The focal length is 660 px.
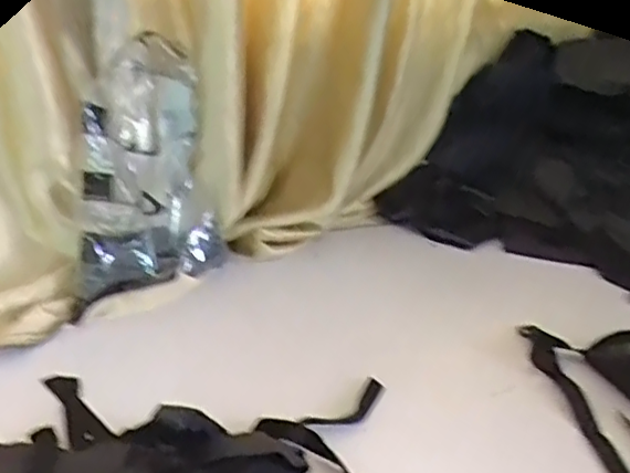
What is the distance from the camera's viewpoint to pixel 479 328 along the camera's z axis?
0.921m

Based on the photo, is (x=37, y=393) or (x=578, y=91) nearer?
(x=37, y=393)

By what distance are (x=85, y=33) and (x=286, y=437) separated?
565mm

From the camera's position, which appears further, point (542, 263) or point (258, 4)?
point (542, 263)

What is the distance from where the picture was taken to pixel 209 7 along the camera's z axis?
2.929 ft

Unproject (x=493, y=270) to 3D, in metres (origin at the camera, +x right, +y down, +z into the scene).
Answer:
(0.308, 0.058, 1.135)

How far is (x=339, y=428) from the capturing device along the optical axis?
699mm

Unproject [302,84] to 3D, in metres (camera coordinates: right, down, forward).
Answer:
(-0.019, -0.229, 0.993)

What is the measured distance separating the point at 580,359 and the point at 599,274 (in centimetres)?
28.9

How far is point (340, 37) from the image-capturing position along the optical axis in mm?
968

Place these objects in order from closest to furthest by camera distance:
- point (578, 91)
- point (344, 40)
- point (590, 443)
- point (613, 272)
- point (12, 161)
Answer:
1. point (590, 443)
2. point (12, 161)
3. point (344, 40)
4. point (613, 272)
5. point (578, 91)

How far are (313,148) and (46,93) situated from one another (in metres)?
0.400

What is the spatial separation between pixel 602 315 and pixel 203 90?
713 millimetres

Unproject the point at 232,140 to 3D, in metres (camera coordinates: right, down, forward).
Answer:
(-0.120, -0.139, 0.959)

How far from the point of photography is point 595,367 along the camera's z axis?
2.746 ft

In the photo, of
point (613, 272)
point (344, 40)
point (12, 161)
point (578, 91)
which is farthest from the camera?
point (578, 91)

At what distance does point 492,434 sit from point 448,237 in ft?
1.703

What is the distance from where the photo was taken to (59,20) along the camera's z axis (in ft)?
2.711

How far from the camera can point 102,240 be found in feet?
2.974

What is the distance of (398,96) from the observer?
3.633 feet

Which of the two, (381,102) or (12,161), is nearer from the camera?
(12,161)

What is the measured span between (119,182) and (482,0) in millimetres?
827

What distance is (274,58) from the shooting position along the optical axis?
37.53 inches
